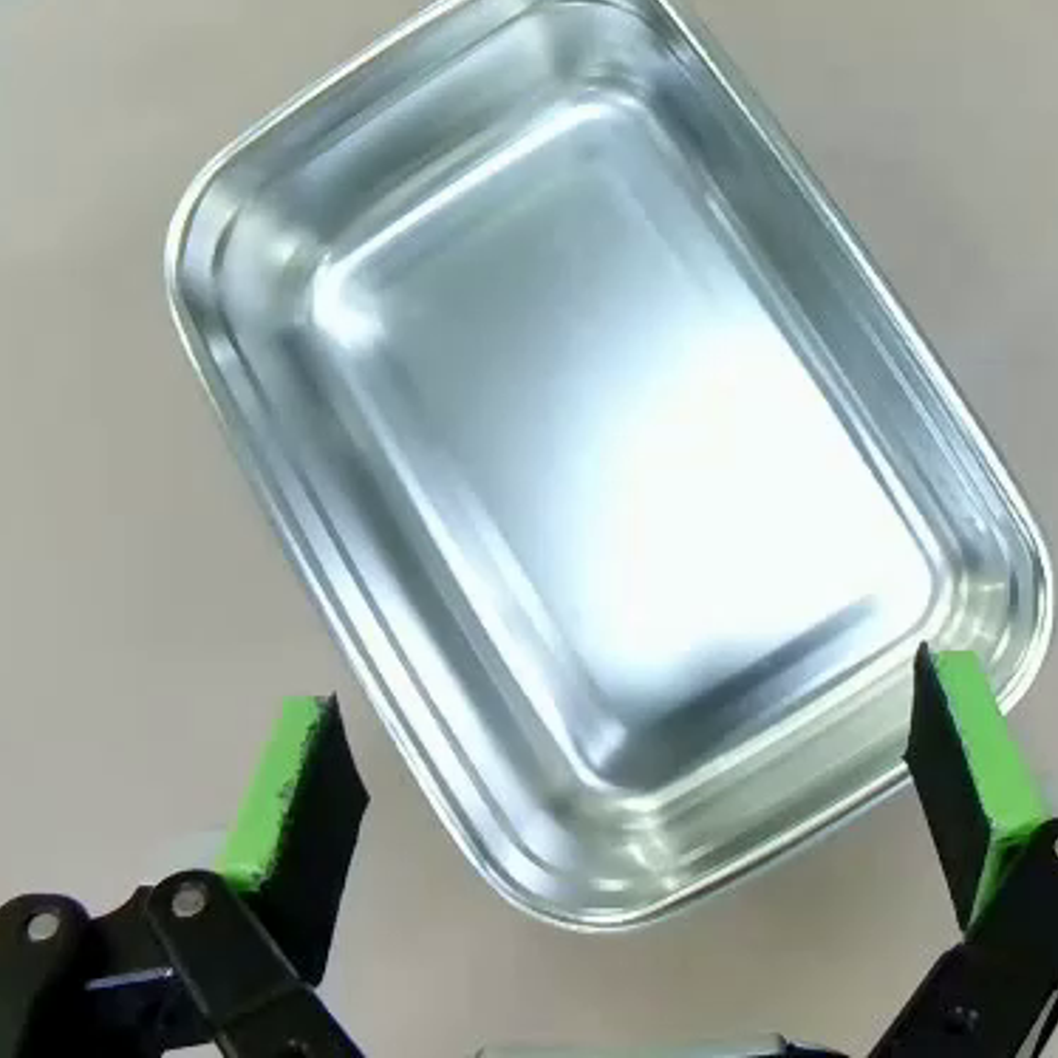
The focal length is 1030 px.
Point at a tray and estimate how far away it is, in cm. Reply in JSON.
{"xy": [629, 485], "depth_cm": 24.7}
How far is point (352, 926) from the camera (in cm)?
24.3
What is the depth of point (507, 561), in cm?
24.7
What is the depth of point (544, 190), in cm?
25.9
